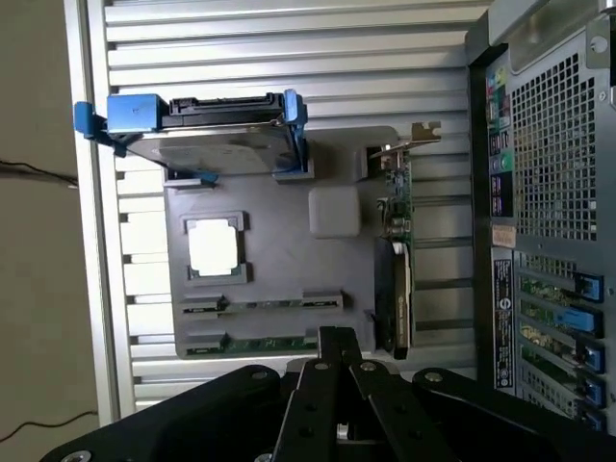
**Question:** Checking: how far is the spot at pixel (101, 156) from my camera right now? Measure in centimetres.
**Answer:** About 36.1 centimetres from the camera.

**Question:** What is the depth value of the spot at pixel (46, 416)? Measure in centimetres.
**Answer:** The camera is 133.9 centimetres from the spot at pixel (46, 416).

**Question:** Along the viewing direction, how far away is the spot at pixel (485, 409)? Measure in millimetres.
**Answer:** The spot at pixel (485, 409) sits about 88 millimetres away.

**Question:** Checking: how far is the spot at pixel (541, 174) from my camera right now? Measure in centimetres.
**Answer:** About 26.3 centimetres from the camera.

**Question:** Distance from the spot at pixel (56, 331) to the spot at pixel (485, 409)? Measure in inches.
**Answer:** Close to 61.4 inches.

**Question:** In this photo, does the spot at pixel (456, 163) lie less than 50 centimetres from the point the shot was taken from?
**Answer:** Yes

